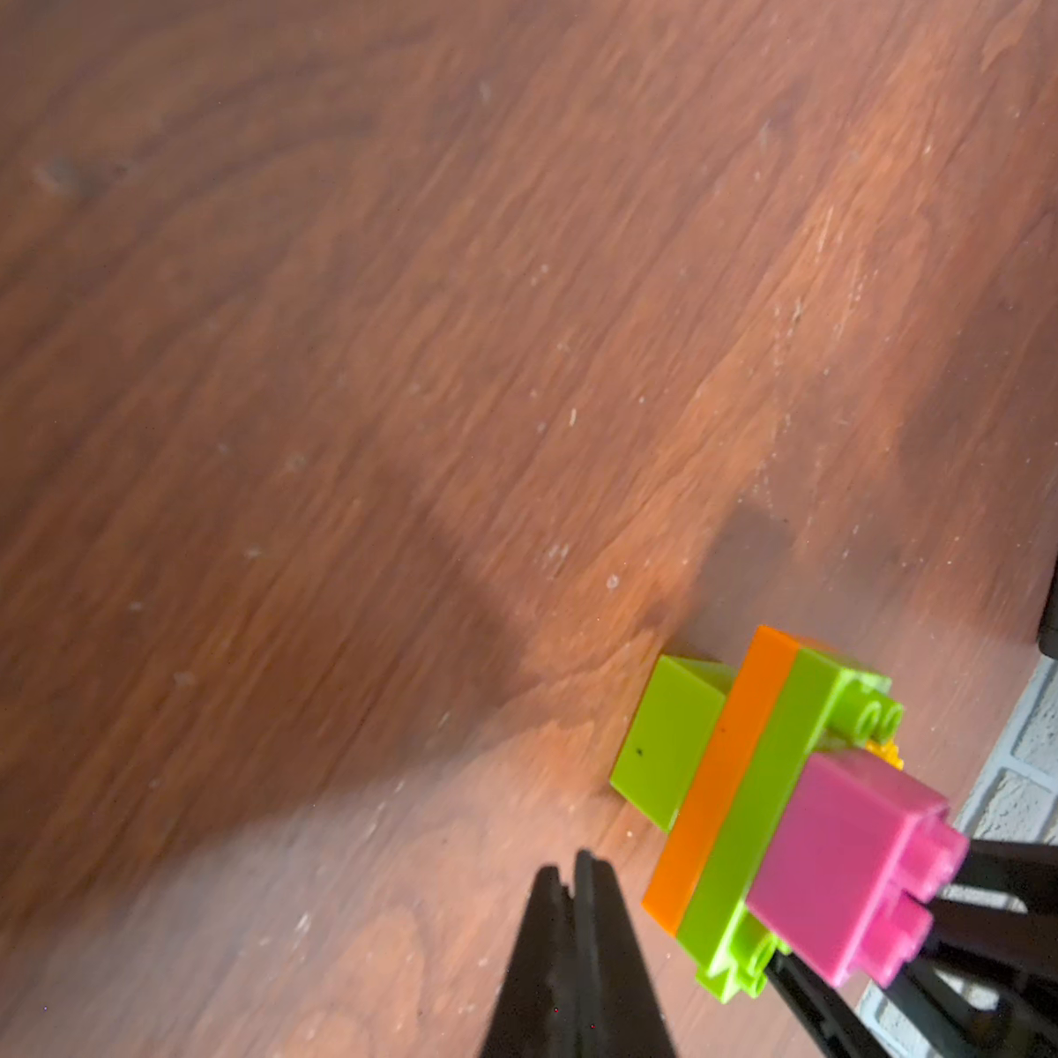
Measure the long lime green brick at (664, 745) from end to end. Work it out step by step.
Actual span ~ 3.4 cm
Opposite edges: (639, 809), (698, 661)
Span in pixels = sqrt((698 - 639)**2 + (809 - 661)**2) = 159 px
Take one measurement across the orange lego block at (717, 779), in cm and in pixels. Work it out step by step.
Actual span ~ 6.5 cm
Opposite edges: (656, 920), (781, 632)
Span in pixels = sqrt((781 - 656)**2 + (920 - 632)**2) = 314 px
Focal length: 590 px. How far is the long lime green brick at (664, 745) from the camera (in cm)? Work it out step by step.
Depth = focal length * actual span / span in pixels = 590 * 3.4 / 159 = 12.6 cm
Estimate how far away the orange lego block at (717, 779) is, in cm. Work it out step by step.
Depth = focal length * actual span / span in pixels = 590 * 6.5 / 314 = 12.2 cm
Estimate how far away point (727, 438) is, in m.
0.13
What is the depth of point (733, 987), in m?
0.13
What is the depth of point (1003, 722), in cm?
52.3
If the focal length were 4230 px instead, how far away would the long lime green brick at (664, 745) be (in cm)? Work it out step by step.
Depth = focal length * actual span / span in pixels = 4230 * 3.4 / 159 = 90.5 cm
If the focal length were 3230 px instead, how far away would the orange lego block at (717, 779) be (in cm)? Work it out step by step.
Depth = focal length * actual span / span in pixels = 3230 * 6.5 / 314 = 66.9 cm
